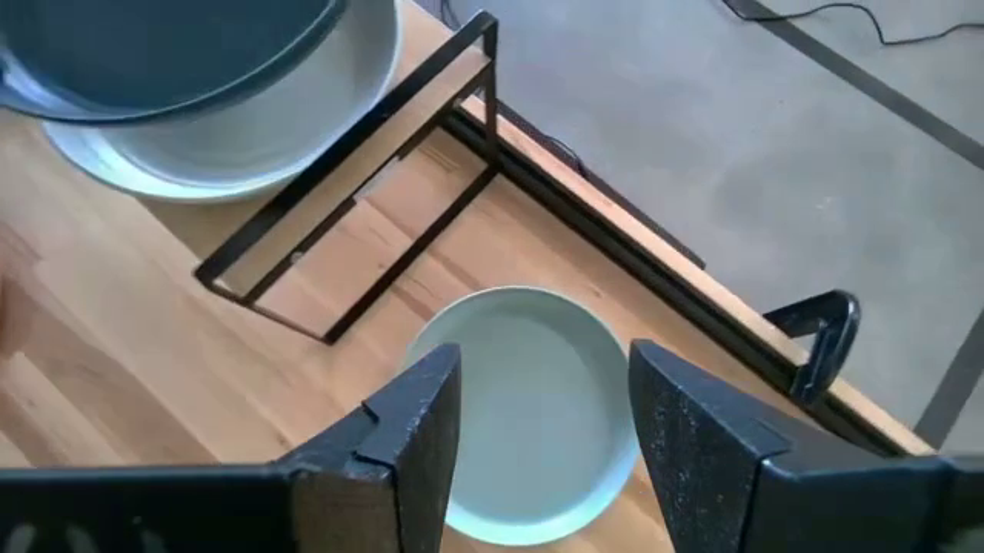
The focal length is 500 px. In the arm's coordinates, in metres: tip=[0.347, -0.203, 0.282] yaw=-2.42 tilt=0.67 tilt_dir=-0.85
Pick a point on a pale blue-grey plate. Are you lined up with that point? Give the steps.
Pale blue-grey plate: pixel (515, 407)
Going straight down, the gripper lands at: (514, 417)
Error right in the image ≈ 0.001 m
Error up in the image ≈ 0.007 m
Image right, in the arm's axes = (cos(yaw), sin(yaw)) = (cos(-2.42), sin(-2.42)) = (-0.751, -0.661)
Image up, in the arm's axes = (-sin(yaw), cos(yaw)) = (0.661, -0.751)
Move = error right × image right + error up × image up = 0.001 × (-0.751, -0.661) + 0.007 × (0.661, -0.751) = (0.004, -0.006) m
Target = tip + move = (0.347, -0.203) + (0.004, -0.006) = (0.351, -0.209) m
Distance to move = √(0.004² + (-0.006)²) = 0.007 m
Lined up (within 0.02 m)? 0.007 < 0.02, so yes
